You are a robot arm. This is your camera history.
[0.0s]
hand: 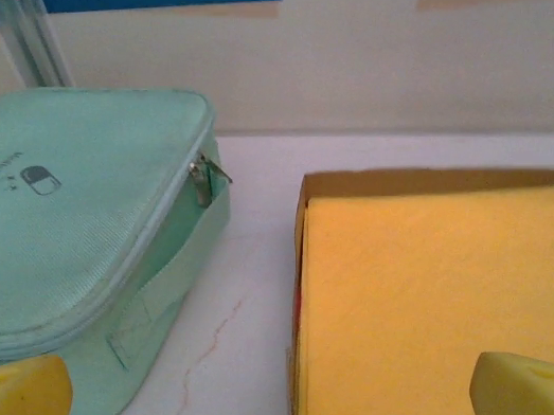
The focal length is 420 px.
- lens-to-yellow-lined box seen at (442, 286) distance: 27.2 cm.
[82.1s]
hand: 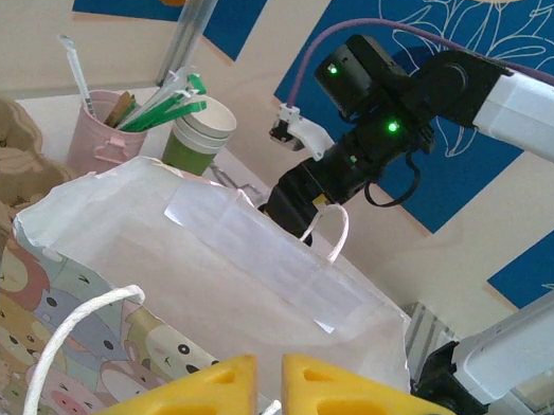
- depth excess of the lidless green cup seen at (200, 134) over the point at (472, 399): 13.3 cm.
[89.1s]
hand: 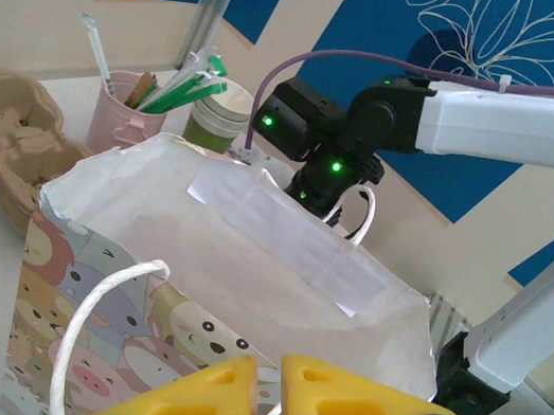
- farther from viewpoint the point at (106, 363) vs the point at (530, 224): The point at (530, 224).
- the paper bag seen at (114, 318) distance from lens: 20.2 cm.
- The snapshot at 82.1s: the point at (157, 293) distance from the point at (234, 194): 11.3 cm.
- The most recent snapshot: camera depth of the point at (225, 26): 88.7 cm.
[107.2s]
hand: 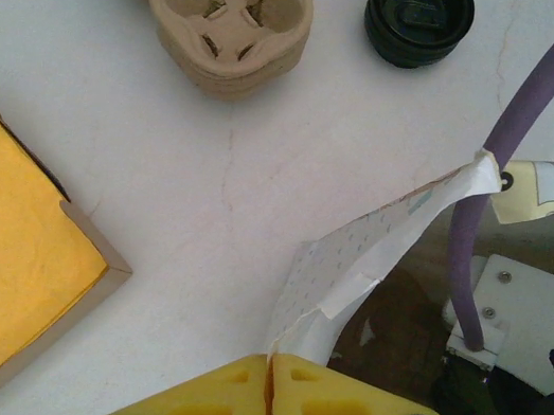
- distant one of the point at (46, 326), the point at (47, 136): The point at (47, 136).
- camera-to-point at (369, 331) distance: 31.7 cm.
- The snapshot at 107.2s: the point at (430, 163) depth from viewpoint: 37.9 cm.
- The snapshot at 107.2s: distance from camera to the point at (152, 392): 31.3 cm.
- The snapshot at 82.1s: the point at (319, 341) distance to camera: 30.8 cm.
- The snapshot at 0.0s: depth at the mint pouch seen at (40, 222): 24.5 cm.
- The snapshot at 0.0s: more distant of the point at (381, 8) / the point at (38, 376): The point at (381, 8).
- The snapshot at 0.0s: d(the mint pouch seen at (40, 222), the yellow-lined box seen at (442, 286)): 25.5 cm.
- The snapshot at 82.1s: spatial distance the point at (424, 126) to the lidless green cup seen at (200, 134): 31.5 cm.
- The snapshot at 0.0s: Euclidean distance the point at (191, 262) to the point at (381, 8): 30.3 cm.
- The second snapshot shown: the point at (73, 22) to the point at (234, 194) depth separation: 39.5 cm.
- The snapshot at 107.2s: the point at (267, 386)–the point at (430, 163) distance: 34.2 cm.
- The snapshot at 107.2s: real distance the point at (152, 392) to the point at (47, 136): 22.9 cm.
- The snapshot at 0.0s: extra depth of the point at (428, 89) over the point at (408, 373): 22.3 cm.
